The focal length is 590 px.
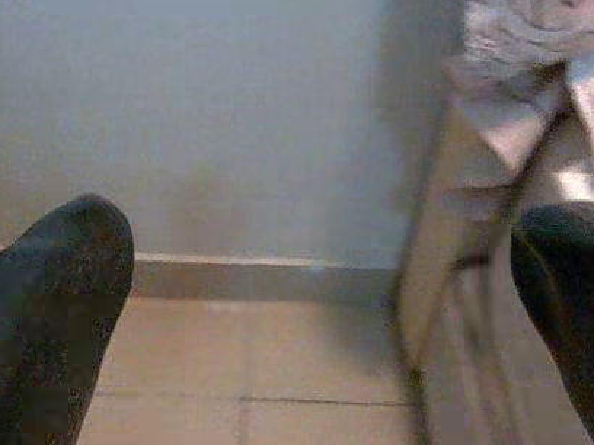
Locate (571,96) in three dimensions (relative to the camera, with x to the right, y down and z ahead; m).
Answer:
(0.229, -0.105, 0.492)

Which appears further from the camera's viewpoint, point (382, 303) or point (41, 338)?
point (382, 303)

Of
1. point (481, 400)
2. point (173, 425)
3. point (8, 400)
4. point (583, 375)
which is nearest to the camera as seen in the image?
point (8, 400)

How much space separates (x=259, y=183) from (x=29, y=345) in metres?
0.770

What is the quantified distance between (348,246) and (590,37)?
19.84 inches

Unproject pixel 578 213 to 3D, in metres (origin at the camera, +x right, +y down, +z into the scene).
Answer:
(0.044, -0.002, 0.093)

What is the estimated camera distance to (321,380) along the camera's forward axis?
874mm

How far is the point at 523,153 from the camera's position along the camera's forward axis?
20.73 inches

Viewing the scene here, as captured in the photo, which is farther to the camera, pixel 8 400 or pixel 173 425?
pixel 173 425

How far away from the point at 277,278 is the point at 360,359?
0.563ft

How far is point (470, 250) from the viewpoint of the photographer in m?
0.685

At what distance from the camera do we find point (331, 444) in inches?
32.71

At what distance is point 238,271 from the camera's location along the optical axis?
915 mm

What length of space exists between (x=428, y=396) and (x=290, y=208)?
1.060 feet

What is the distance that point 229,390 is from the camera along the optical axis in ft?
2.820

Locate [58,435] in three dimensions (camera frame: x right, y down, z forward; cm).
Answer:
(-2.9, 2.6, 7.4)

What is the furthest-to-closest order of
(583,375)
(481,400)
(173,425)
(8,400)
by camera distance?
(173,425), (481,400), (583,375), (8,400)

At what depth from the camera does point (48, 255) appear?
0.075m

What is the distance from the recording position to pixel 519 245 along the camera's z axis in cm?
10.2

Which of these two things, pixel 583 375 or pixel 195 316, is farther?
pixel 195 316

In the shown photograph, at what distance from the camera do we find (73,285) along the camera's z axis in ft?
0.249

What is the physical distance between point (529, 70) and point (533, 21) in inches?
1.86

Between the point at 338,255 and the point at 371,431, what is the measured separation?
0.250 m
